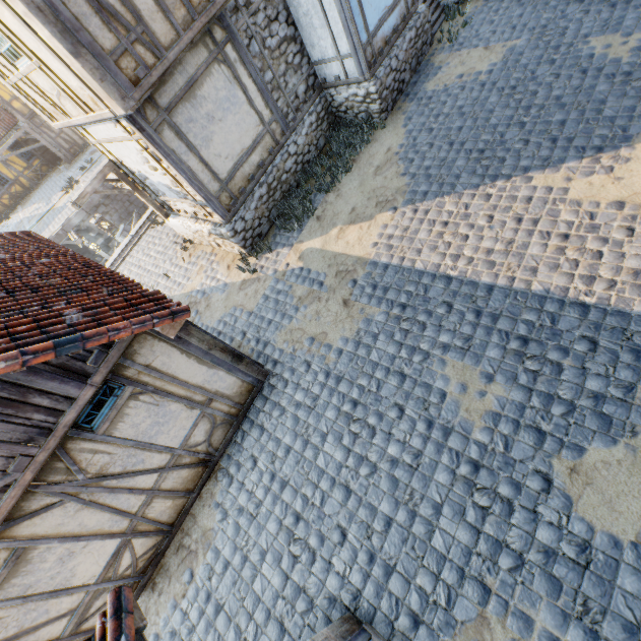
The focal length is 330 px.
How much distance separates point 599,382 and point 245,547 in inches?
228

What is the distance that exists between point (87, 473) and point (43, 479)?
50 cm

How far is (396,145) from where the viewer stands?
27.2ft

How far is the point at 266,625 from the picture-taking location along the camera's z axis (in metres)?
4.68

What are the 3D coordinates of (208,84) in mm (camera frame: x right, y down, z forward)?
(-2369, -4997, 6876)

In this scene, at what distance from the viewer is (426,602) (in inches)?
159

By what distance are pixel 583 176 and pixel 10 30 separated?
31.4ft

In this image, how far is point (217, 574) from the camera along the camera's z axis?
531 cm

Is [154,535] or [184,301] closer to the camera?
[154,535]

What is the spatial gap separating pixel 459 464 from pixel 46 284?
20.5 feet

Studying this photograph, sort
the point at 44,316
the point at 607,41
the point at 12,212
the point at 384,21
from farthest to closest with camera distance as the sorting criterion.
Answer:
the point at 12,212, the point at 384,21, the point at 607,41, the point at 44,316

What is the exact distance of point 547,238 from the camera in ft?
18.0

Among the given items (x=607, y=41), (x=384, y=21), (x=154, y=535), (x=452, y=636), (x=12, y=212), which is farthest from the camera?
(x=12, y=212)

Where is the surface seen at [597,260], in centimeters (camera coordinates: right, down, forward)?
(425, -92, 497)

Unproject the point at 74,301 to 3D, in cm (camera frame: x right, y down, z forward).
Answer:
(-300, -23, 397)

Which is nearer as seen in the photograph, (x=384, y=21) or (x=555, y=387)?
(x=555, y=387)

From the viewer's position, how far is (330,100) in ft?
30.4

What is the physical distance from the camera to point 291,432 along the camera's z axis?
232 inches

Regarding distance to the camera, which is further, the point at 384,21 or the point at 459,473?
the point at 384,21

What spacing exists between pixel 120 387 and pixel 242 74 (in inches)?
283

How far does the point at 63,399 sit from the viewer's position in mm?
3740

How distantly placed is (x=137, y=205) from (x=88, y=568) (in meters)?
18.6

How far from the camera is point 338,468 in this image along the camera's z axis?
5.24 m
